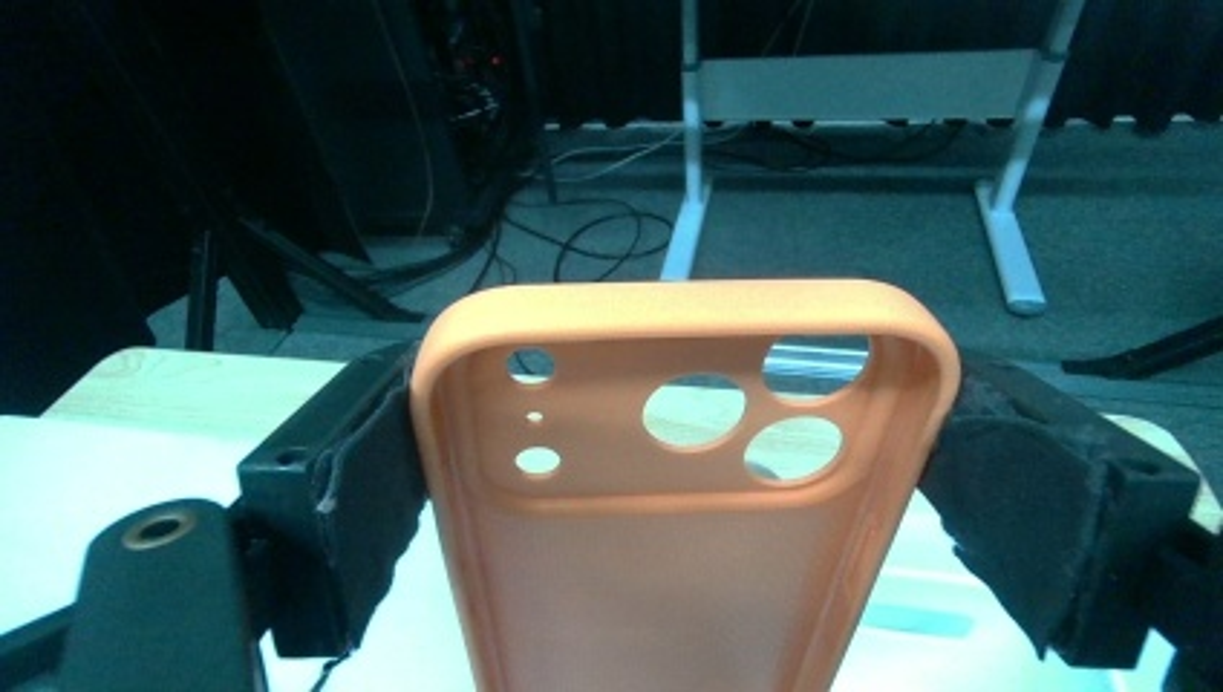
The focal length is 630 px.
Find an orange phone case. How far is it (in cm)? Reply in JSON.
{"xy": [659, 569], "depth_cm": 10.5}
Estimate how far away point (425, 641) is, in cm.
31.0
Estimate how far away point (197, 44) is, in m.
1.161
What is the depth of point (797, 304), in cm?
7.7
